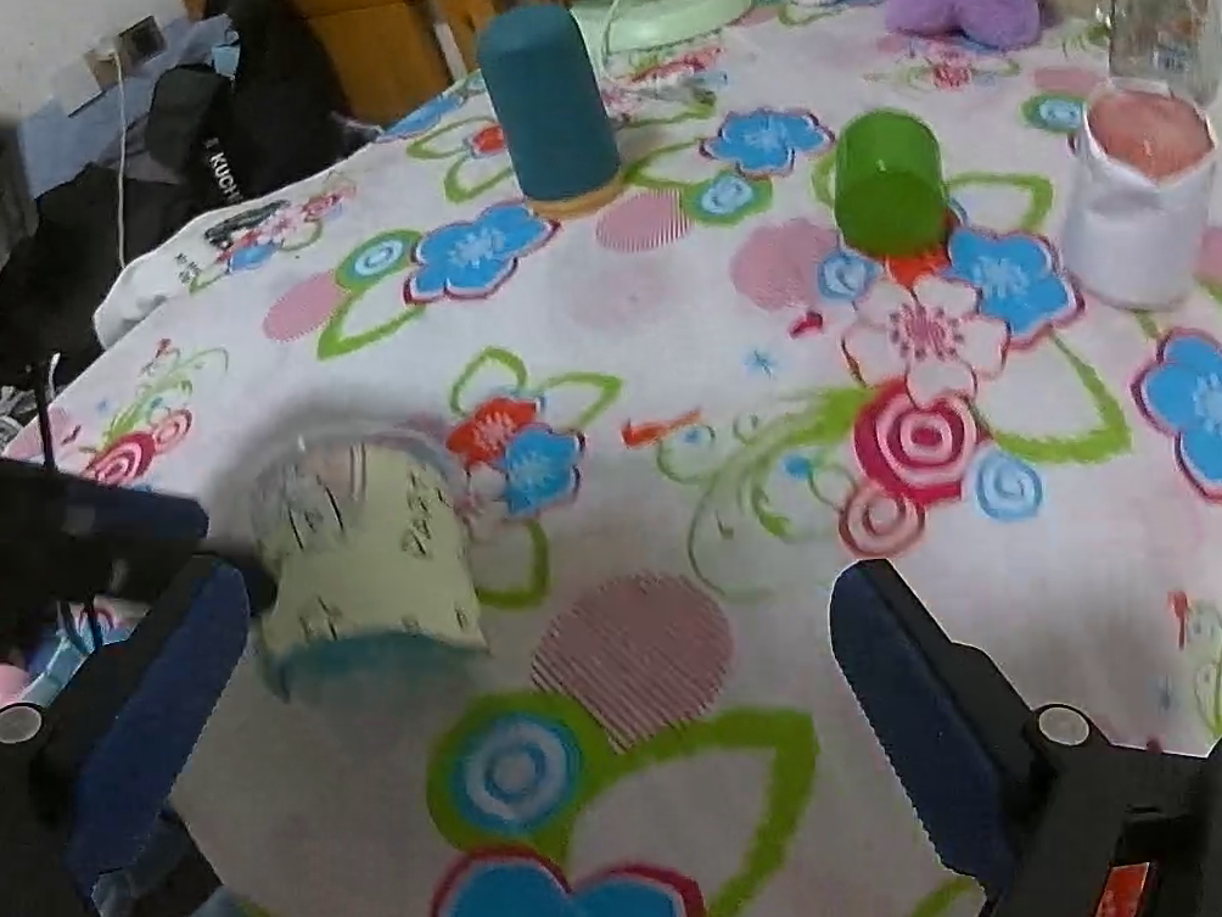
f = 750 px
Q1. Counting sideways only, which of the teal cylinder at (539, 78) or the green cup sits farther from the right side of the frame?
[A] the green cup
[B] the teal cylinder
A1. B

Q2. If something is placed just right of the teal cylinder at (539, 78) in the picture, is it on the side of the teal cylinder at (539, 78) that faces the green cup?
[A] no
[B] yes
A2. B

